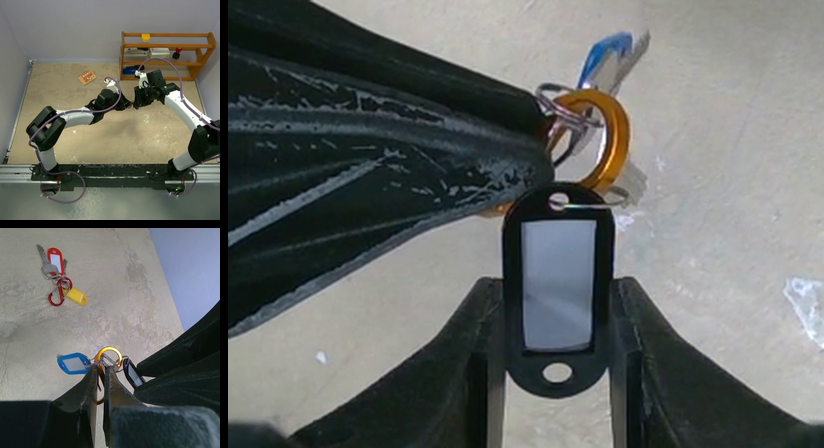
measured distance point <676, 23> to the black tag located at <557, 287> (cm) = 14.5
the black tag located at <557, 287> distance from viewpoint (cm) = 14.6
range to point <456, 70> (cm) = 14.4
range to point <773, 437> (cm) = 6.9
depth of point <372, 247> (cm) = 14.9
